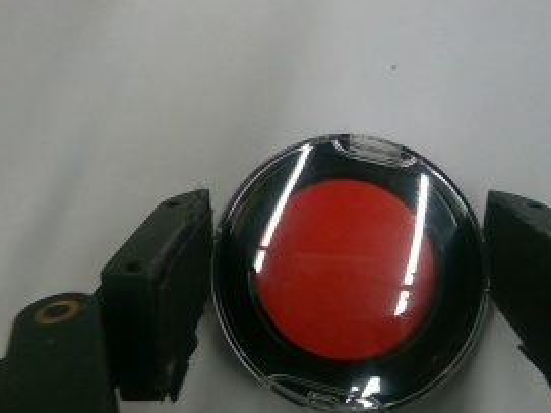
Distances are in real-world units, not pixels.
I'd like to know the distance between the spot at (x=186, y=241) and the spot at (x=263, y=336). 1 inch
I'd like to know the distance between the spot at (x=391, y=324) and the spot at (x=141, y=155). 3 inches
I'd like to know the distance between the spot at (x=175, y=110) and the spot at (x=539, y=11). 4 inches
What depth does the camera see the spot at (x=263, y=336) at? 3 inches
